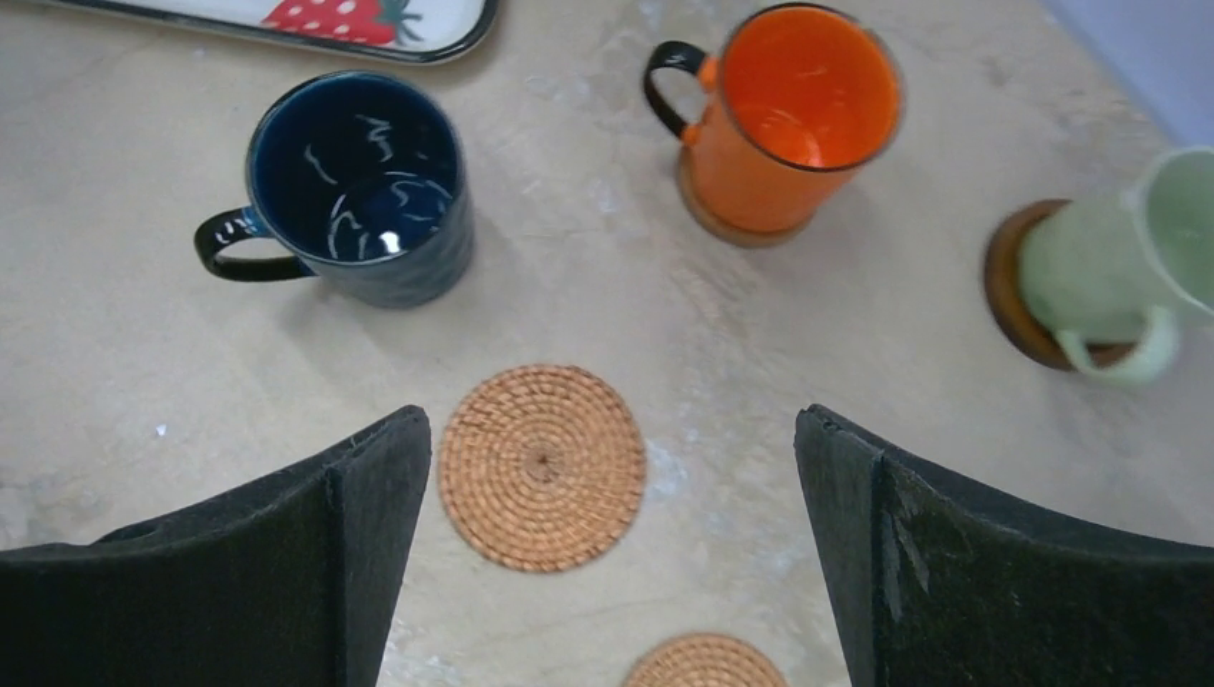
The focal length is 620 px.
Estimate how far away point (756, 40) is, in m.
0.29
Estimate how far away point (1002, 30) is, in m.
0.42
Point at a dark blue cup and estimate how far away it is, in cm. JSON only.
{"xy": [360, 201], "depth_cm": 32.8}
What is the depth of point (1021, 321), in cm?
37.0
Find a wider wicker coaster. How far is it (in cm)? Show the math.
Position in the image: (541, 458)
Opposite edges: (542, 365), (542, 570)
Size in the image = 570 − 365 = 205 px
Real size ≈ 10.5 cm
Distance = focal length × real size ÷ size in the image = 620 × 10.5 ÷ 205 = 31.8 cm
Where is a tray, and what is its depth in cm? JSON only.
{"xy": [415, 32], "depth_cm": 36.1}
